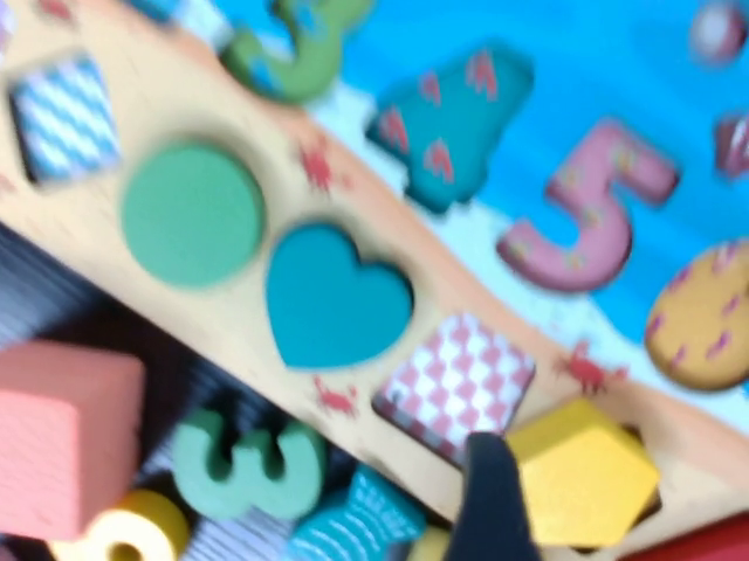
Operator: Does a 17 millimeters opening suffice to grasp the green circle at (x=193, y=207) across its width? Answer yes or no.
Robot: no
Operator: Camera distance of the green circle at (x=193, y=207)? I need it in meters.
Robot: 0.164 meters
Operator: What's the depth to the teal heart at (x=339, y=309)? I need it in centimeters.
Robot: 16.5 centimeters
